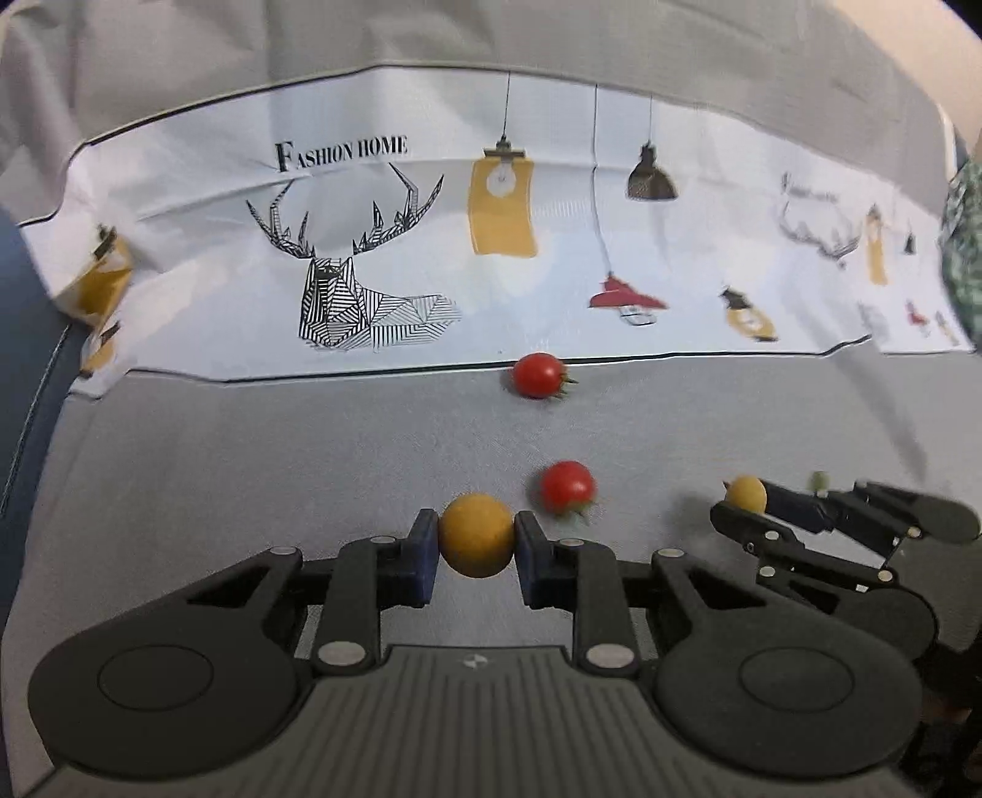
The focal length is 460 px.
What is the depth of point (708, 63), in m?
0.360
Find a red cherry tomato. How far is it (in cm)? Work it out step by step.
Position in the image: (568, 486)
Edge pixels: (567, 461), (567, 512)
Span in the image = 512 − 461 = 51 px
Real span ≈ 2.9 cm
Depth = focal length × real span / span in the image = 460 × 2.9 / 51 = 26.2 cm
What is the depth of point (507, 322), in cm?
34.9
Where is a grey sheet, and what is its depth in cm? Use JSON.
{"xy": [169, 477], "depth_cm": 22.9}
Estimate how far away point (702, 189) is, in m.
0.426
